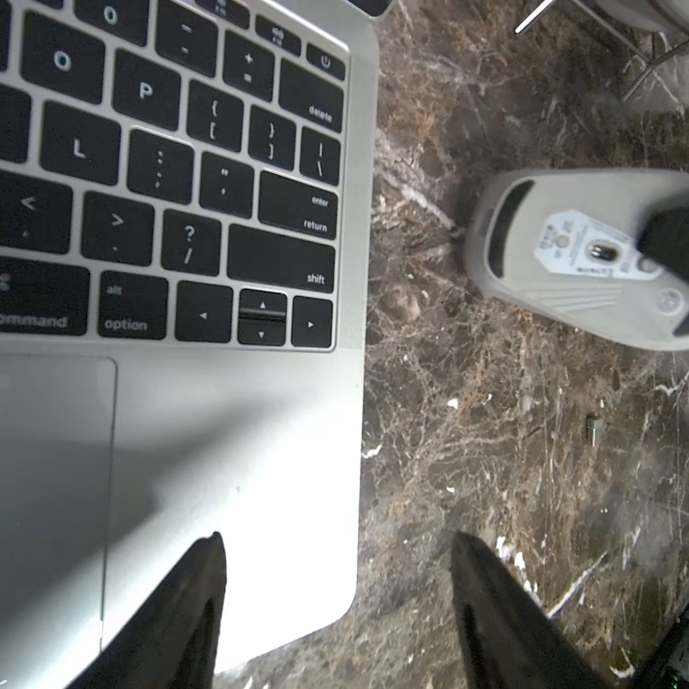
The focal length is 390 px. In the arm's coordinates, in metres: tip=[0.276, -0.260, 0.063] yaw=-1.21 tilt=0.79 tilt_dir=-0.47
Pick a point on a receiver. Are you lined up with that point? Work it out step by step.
Receiver: pixel (595, 429)
Where the gripper would land if lowered vertically: (262, 499)
Gap right in the image ≈ 0.263 m
Gap up in the image ≈ -0.011 m (measured parallel to the ground, though from here the point appears above the landing spot)
Image right, in the arm's axes = (cos(yaw), sin(yaw)) = (cos(-1.21), sin(-1.21)) = (0.353, -0.936)
Image up, in the arm's axes = (-sin(yaw), cos(yaw)) = (0.936, 0.353)
Move = gap right × image right + gap up × image up = 0.263 × (0.353, -0.936) + (-0.011) × (0.936, 0.353) = (0.083, -0.250) m
Goal = tip + move = (0.276, -0.260) + (0.083, -0.250) = (0.359, -0.510) m
Length of the move = √(0.083² + (-0.250)²) = 0.263 m
Lined up (within 0.02 m)? 0.263 ≥ 0.02, so no
